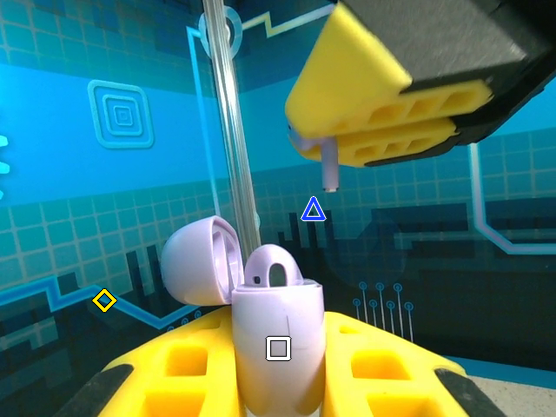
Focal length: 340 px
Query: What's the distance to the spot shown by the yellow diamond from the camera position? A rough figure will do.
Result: 54 cm.
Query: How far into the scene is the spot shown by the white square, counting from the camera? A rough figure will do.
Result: 6 cm.
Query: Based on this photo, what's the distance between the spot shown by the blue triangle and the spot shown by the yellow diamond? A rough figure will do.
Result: 45 cm.
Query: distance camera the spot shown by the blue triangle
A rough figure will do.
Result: 76 cm.
